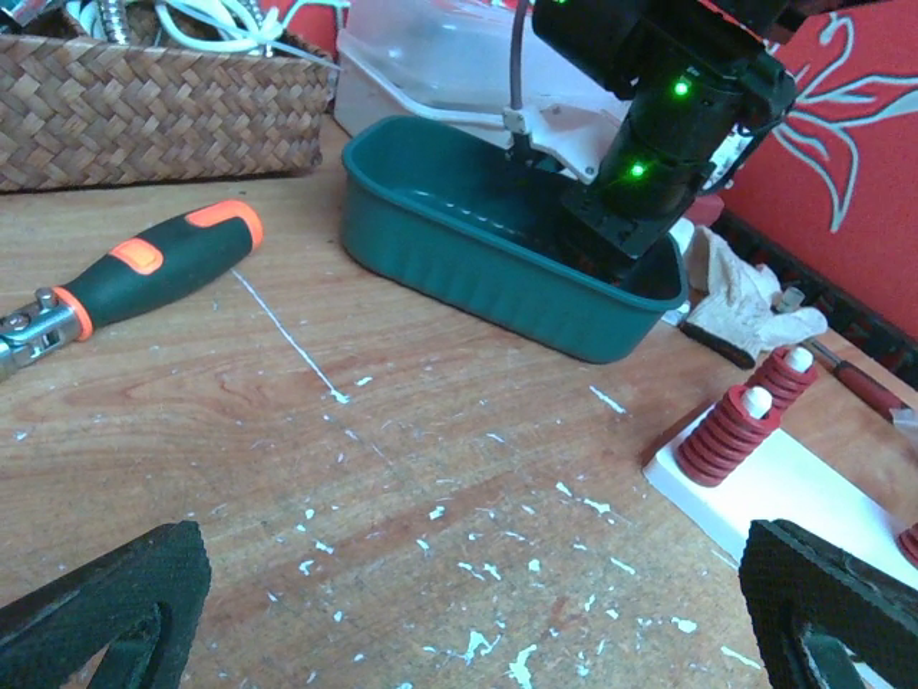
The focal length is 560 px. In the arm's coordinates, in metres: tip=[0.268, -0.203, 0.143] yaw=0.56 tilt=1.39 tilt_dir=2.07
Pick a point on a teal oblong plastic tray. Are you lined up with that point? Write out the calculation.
Teal oblong plastic tray: at (435, 175)
Spot straight below the gripper: below the image
Error right in the image ≈ -0.006 m
Error up in the image ≈ 0.406 m
Image right, in the arm's axes = (cos(yaw), sin(yaw)) = (cos(0.56), sin(0.56)) = (0.847, 0.531)
Image up, in the arm's axes = (-sin(yaw), cos(yaw)) = (-0.531, 0.847)
Move = error right × image right + error up × image up = -0.006 × (0.847, 0.531) + 0.406 × (-0.531, 0.847) = (-0.221, 0.341) m
Target = tip + move = (0.268, -0.203) + (-0.221, 0.341) = (0.047, 0.138) m
Distance to move = √((-0.221)² + 0.341²) = 0.406 m
Lined up (within 0.02 m)? 0.406 ≥ 0.02, so no
